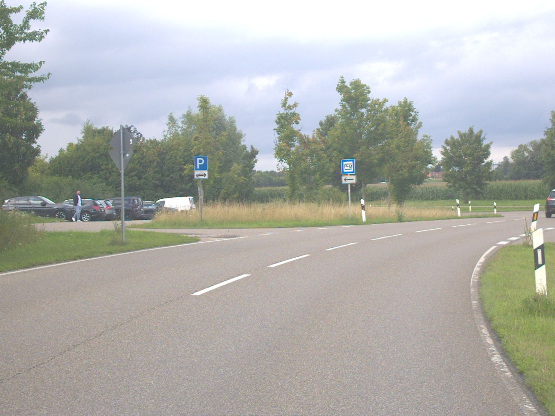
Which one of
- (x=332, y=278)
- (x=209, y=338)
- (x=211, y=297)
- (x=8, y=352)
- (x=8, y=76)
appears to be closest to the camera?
(x=8, y=352)

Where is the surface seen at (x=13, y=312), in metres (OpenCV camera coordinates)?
(-3.10, 1.22, 13.93)

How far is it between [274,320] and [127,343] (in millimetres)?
2522

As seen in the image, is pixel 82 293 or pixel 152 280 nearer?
pixel 82 293

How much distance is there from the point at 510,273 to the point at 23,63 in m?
11.7

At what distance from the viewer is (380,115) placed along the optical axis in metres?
63.5

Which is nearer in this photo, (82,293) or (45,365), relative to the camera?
(45,365)

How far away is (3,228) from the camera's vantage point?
1197 inches

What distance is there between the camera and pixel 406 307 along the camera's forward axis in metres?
15.1

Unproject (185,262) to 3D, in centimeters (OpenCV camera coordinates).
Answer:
(-178, 105, 2302)

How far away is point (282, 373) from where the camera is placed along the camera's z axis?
9740 millimetres

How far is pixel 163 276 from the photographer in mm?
19333

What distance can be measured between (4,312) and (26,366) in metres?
4.21

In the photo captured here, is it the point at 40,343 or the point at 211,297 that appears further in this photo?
the point at 211,297

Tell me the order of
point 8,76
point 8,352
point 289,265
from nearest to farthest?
point 8,352 → point 289,265 → point 8,76

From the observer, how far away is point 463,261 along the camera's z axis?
81.5 ft

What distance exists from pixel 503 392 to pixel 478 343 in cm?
294

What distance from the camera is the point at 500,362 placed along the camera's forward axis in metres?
10.7

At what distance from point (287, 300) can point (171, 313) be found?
239 cm

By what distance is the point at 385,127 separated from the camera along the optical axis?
64.3 meters

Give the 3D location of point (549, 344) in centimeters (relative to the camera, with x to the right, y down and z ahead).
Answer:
(261, 130, 1144)

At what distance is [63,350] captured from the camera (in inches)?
428

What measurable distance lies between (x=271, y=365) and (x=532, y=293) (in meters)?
7.35
